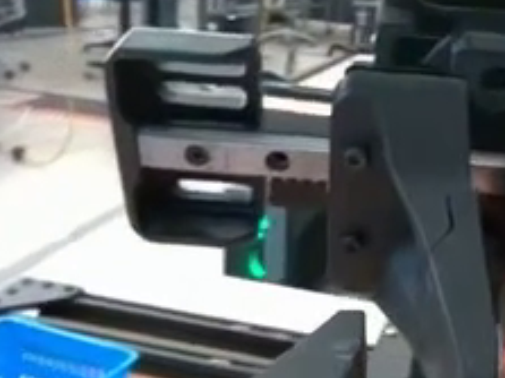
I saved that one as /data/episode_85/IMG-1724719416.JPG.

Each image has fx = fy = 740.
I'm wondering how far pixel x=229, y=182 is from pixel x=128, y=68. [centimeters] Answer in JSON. {"value_cm": 4.0}
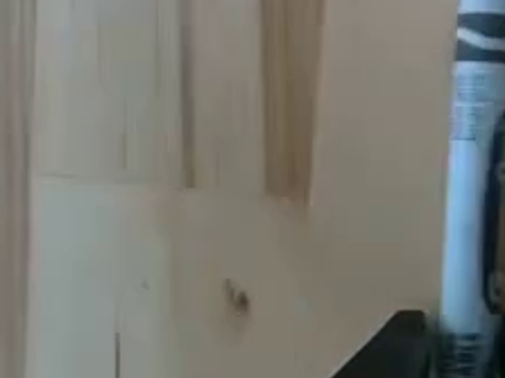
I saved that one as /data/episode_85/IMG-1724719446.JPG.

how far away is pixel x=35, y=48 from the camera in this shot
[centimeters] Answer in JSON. {"value_cm": 10.6}
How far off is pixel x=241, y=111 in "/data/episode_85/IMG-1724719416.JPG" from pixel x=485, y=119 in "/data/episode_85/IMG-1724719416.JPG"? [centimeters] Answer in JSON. {"value_cm": 6.2}
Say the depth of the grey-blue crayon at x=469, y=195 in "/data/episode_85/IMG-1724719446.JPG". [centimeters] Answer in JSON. {"value_cm": 8.6}
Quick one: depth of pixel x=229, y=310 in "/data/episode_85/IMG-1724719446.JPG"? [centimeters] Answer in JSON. {"value_cm": 10.2}
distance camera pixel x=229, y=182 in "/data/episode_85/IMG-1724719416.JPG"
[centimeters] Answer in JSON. {"value_cm": 20.4}
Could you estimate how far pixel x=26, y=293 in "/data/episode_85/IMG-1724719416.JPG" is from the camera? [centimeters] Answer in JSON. {"value_cm": 66.1}
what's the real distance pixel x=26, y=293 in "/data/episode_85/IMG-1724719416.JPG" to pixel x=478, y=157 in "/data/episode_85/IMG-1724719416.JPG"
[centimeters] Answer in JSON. {"value_cm": 55.3}
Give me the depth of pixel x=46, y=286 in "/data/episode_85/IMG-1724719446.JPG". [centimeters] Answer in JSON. {"value_cm": 10.9}
